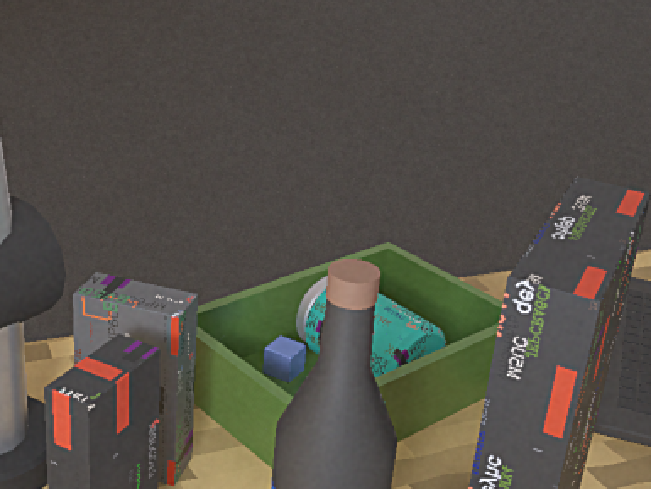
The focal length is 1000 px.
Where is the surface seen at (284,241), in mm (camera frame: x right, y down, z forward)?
(-109, -9, 2706)

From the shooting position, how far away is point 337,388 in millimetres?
595

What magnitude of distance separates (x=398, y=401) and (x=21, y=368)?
333 mm

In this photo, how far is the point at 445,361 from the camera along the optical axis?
940 mm

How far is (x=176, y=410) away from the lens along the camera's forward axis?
81.7 cm

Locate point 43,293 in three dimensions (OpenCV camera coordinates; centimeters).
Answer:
(-22.2, 3.9, 77.7)

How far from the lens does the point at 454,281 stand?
107.3 centimetres

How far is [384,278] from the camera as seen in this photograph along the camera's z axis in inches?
45.20

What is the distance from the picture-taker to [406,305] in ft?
3.716

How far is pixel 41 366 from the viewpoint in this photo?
99.2 centimetres

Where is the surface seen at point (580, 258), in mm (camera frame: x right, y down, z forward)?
(158, 8, 636)

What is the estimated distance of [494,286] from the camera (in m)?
1.234

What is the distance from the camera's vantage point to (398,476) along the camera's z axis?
89.3 cm
